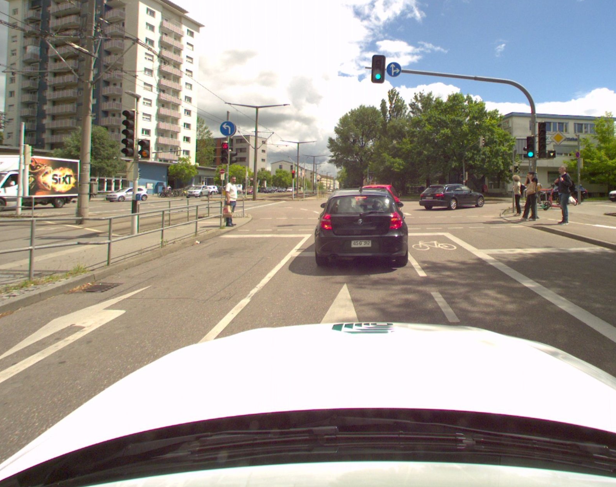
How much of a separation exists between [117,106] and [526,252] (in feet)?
251

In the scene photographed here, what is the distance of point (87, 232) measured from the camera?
12653 millimetres

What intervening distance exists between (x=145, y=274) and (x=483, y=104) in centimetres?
4348

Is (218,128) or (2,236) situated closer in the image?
(2,236)

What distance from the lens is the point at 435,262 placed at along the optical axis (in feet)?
22.1

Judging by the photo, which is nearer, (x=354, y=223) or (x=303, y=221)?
(x=354, y=223)

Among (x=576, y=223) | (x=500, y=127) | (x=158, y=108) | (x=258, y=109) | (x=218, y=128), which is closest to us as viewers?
(x=576, y=223)

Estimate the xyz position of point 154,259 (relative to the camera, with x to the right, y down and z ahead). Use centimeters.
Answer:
(-310, 26, 837)

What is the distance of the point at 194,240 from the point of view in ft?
33.2

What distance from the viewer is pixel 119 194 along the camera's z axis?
130 ft

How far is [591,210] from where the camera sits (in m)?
17.1

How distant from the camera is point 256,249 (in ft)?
29.3

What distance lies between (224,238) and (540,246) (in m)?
8.15

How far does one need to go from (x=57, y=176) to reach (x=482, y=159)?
128 feet

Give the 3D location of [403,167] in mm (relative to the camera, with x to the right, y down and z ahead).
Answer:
(12313, -9506, 46206)

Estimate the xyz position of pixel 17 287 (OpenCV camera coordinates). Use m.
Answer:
(-3.91, 0.53, 5.89)

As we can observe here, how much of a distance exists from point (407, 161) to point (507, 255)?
4273cm

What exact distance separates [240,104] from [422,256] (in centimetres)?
3499

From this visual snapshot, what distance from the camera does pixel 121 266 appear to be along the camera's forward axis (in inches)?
288

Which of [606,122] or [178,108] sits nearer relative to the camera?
[606,122]

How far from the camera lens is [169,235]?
11.5 m

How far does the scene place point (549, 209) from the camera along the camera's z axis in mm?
16593

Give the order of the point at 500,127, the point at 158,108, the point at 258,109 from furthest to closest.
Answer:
the point at 158,108 → the point at 500,127 → the point at 258,109
